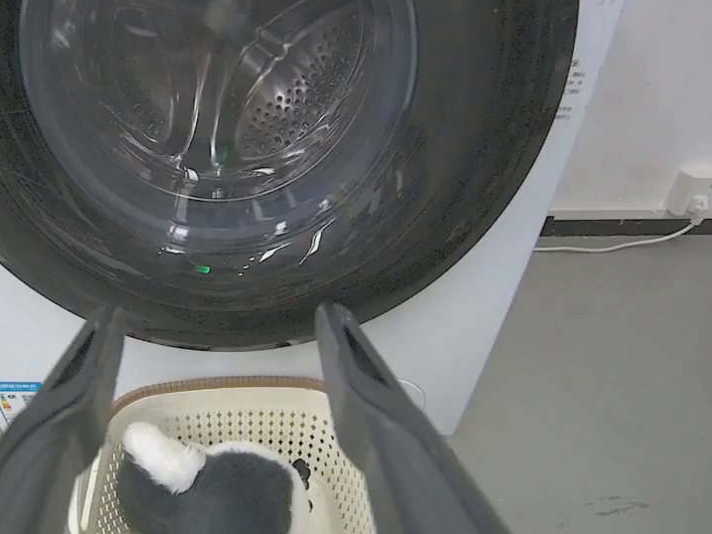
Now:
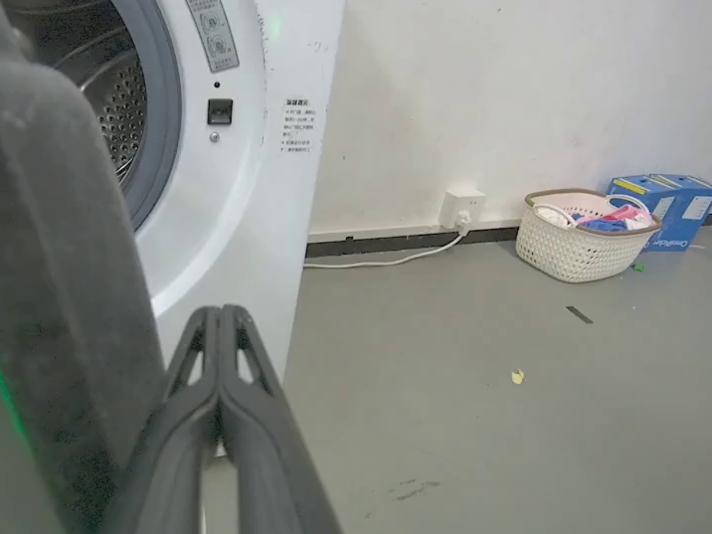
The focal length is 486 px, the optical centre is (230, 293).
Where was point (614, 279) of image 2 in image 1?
out of view
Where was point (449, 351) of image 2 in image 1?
[669, 359]
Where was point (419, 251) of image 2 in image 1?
[635, 238]
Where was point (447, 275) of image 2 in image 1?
[670, 270]
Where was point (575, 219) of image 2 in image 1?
out of view
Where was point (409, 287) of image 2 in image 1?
[619, 280]
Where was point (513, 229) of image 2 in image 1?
out of view
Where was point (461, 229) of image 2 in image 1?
[694, 216]
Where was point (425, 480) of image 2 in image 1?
[631, 500]
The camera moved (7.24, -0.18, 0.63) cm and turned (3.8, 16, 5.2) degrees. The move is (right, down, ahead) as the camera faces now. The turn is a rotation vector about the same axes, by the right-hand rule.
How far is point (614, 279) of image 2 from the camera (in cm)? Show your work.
In image 1: out of view, so can't triangulate
Depth ~ 118.5 cm
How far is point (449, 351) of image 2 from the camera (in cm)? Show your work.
In image 1: (669, 359)
Lens distortion: too large to triangulate
Depth ~ 92.9 cm
